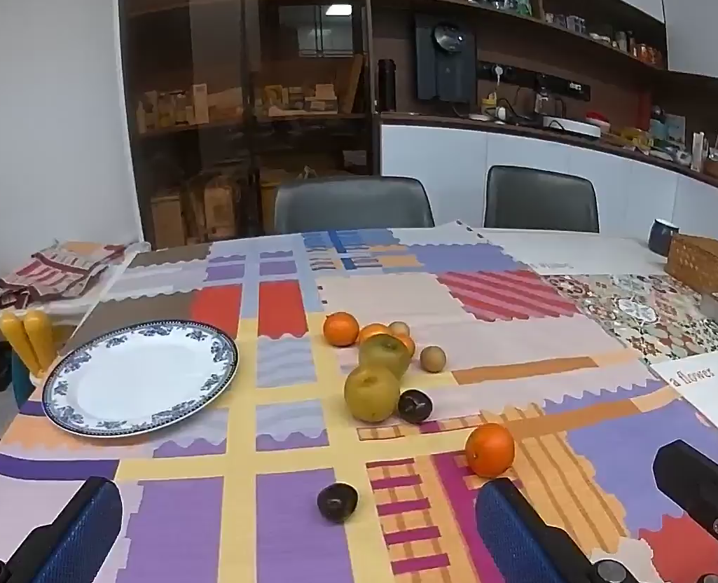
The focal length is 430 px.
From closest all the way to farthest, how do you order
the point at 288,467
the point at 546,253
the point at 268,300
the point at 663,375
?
the point at 288,467, the point at 663,375, the point at 268,300, the point at 546,253

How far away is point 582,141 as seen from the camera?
1503mm

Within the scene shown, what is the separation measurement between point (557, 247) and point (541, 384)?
0.586 m

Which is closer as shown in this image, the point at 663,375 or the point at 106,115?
the point at 663,375

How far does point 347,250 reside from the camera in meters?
0.798

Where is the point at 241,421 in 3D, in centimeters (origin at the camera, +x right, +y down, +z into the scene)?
(-10.3, 11.4, 35.8)

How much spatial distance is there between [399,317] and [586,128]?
1.447 metres

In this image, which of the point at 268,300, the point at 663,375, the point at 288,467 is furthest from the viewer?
the point at 268,300

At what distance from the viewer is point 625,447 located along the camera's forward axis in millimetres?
332

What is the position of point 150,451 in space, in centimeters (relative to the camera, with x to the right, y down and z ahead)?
(-17.4, 13.2, 31.4)

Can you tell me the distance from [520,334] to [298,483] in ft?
1.143

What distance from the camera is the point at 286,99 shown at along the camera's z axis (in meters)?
1.519

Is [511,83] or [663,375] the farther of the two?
[511,83]

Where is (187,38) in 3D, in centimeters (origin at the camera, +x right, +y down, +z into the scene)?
(-54.8, -91.4, 123.5)

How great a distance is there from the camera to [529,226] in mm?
1160

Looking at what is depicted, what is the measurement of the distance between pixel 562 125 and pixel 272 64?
3.612 ft

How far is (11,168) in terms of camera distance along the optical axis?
1400 mm

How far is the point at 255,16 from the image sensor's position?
4.083ft

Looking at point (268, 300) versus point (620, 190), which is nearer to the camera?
point (268, 300)

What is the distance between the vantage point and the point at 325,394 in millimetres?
399

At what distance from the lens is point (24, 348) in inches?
43.51

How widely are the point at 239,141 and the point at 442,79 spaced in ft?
2.929

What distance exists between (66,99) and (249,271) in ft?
4.816
